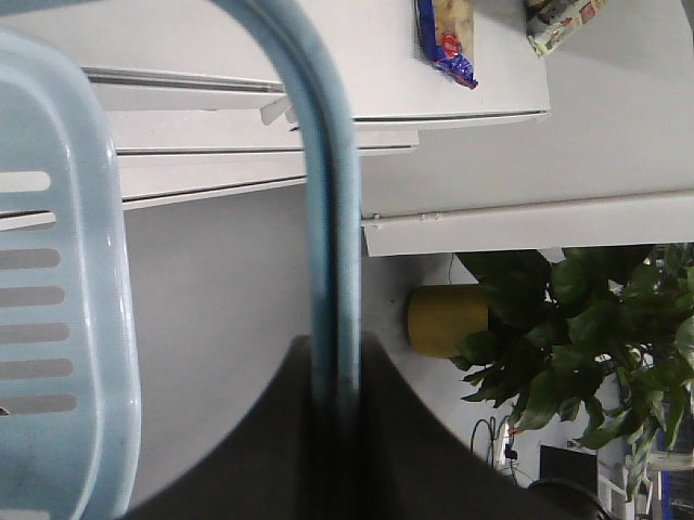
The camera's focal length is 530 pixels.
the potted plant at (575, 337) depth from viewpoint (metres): 1.499
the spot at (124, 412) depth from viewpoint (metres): 0.254
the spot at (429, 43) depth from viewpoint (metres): 0.623
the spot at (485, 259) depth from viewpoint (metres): 1.730
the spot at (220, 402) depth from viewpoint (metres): 1.292
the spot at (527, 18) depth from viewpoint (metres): 1.074
